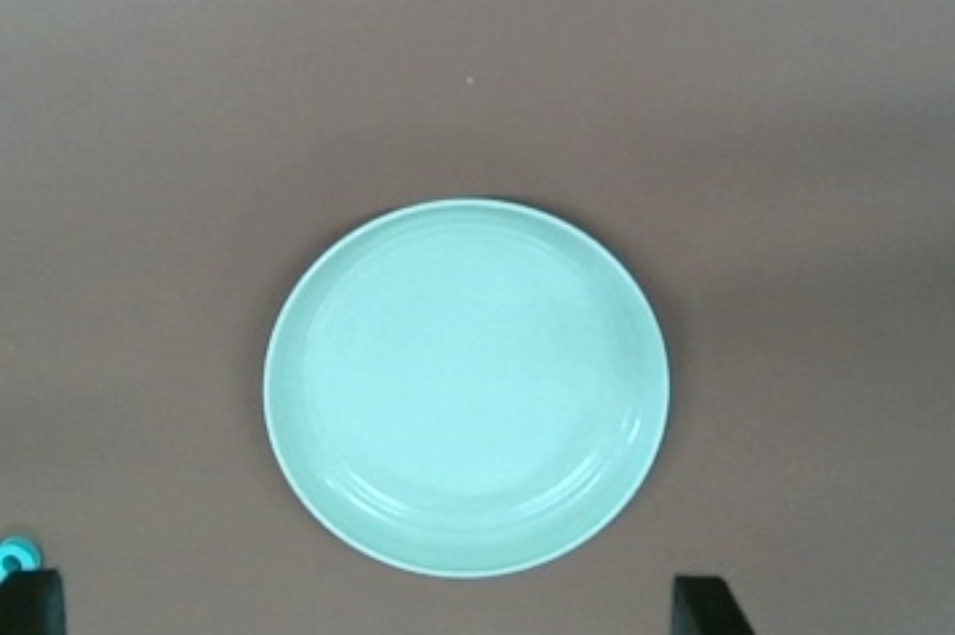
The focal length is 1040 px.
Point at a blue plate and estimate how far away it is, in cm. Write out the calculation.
Position in the image: (468, 380)
Endpoints: (265, 389), (668, 389)
Apparent span = 668 − 265 = 403 px
Actual span ≈ 19.7 cm
Depth = focal length × actual span ÷ apparent span = 1040 × 19.7 ÷ 403 = 50.8 cm
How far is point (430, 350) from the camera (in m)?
0.521
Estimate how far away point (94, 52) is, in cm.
48.9
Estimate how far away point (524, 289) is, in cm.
51.2
